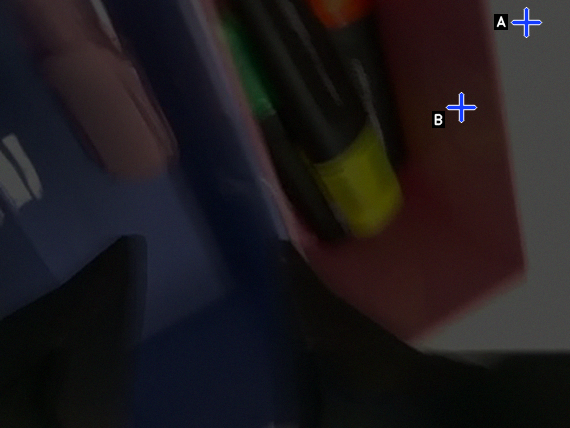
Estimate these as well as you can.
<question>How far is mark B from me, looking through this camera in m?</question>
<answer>0.206 metres</answer>
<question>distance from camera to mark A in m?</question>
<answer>0.274 metres</answer>
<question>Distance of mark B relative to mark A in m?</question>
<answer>0.094 metres</answer>
